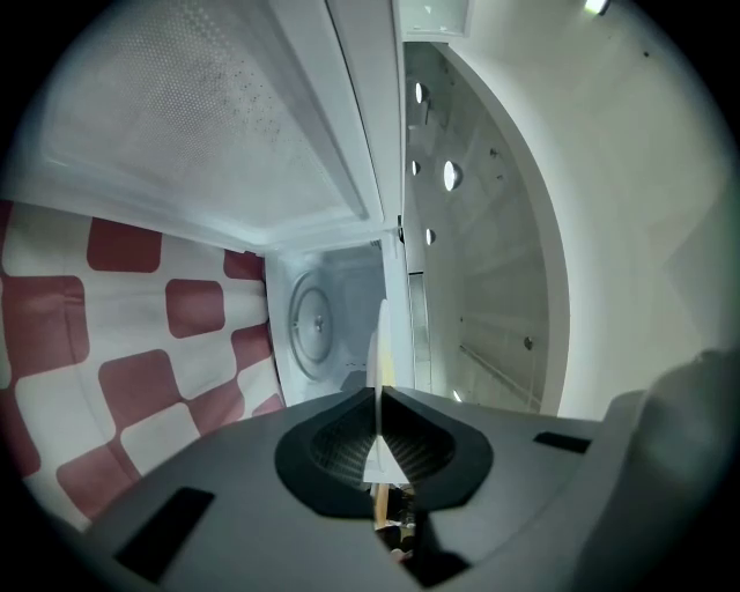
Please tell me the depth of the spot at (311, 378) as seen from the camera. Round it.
around 33 centimeters

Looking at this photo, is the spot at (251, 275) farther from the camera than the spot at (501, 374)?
no

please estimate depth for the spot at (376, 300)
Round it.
around 51 centimeters

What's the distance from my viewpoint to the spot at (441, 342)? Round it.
around 564 centimeters

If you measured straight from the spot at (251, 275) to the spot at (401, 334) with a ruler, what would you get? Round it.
around 27 centimeters

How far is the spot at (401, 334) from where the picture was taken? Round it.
around 25 centimeters

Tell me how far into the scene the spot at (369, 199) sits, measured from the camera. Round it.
around 15 centimeters

